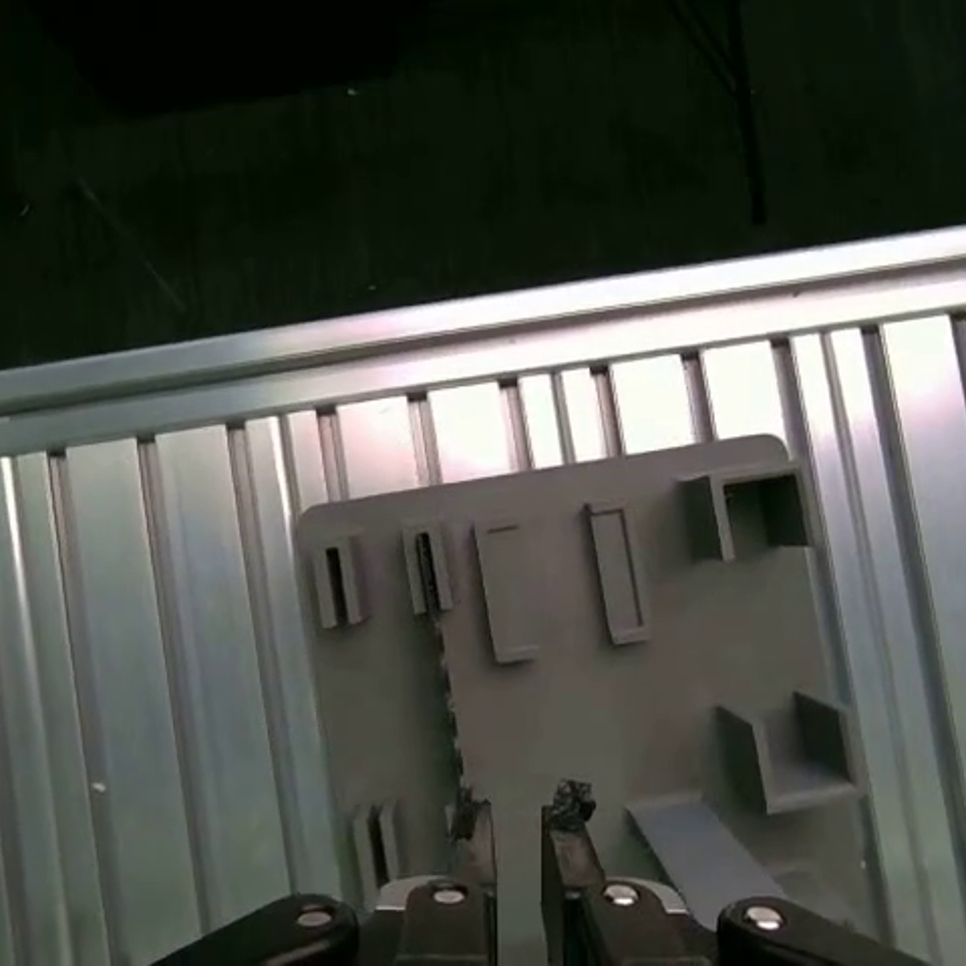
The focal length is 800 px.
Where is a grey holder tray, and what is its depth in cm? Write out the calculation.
Pixel: (602, 622)
Edges: (329, 747), (827, 676)
Span in pixels = √((827 - 329)² + (747 - 676)²) = 503 px
Physical span ≈ 20.9 cm
Depth = focal length · physical span / span in pixels = 800 · 20.9 / 503 = 33.2 cm
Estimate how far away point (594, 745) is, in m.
0.327
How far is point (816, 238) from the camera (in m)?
1.166
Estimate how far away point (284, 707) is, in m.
0.335
